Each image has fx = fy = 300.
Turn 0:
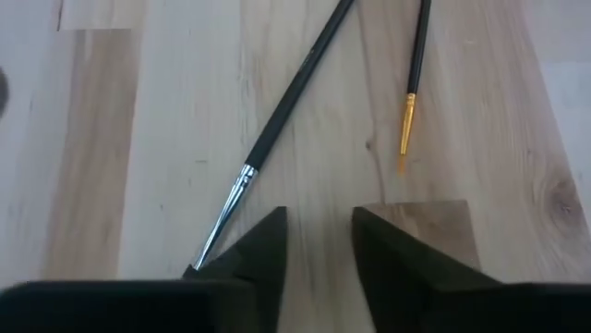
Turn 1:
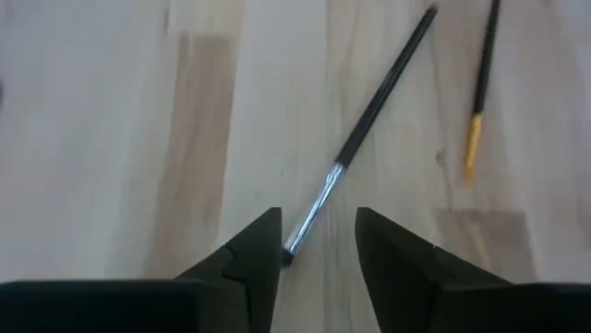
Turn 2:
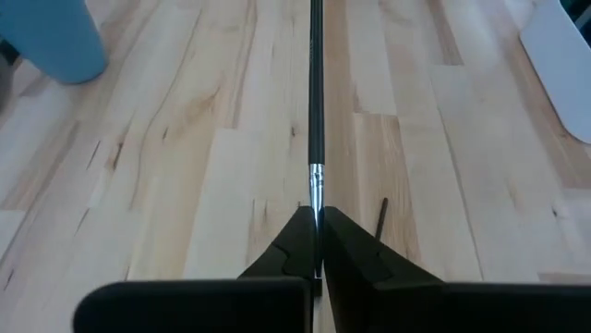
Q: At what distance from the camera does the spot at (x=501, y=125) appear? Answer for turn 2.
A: Around 29.5 centimetres.
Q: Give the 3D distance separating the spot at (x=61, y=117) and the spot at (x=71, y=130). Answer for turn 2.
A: It's about 2.1 centimetres.
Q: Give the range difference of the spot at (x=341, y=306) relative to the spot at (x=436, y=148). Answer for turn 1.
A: Depth difference is -2.1 centimetres.
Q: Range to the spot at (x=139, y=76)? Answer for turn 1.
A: Depth: 14.5 centimetres.
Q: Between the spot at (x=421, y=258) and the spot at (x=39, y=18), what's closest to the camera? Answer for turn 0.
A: The spot at (x=421, y=258) sits closer.
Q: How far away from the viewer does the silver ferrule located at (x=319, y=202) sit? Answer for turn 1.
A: It's roughly 12.9 centimetres from the lens.
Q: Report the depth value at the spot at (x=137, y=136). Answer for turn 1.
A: That's 13.6 centimetres.
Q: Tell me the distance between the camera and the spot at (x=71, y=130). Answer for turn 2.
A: Estimated at 27.2 centimetres.
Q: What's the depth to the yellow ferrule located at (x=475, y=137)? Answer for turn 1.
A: Looks like 14.0 centimetres.
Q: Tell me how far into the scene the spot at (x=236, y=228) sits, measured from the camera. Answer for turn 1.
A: Somewhere near 12.5 centimetres.
